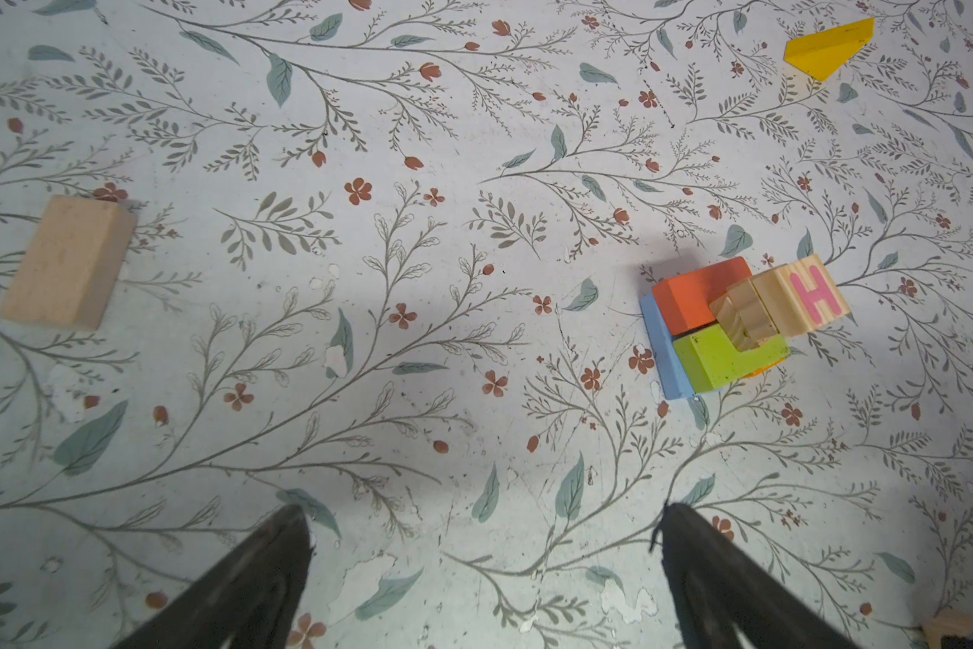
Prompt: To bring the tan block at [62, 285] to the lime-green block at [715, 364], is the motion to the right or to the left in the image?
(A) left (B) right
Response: (B) right

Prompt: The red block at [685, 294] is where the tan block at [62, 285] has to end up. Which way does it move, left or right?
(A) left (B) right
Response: (B) right

